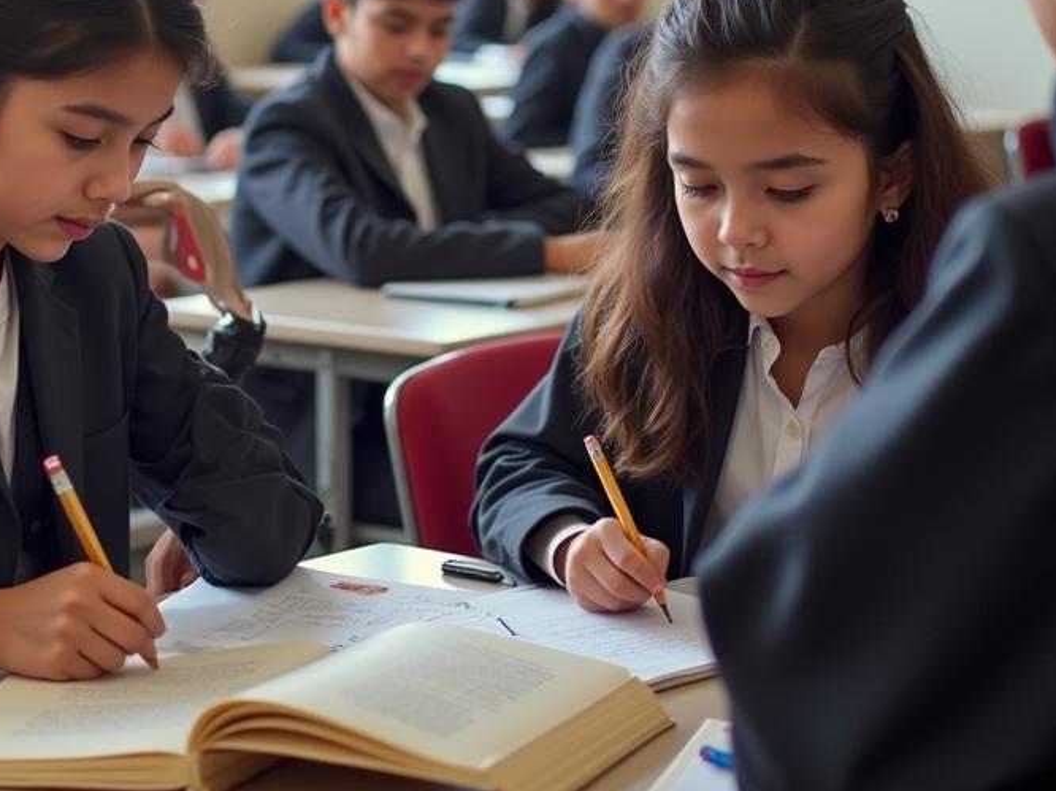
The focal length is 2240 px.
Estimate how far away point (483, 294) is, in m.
3.461
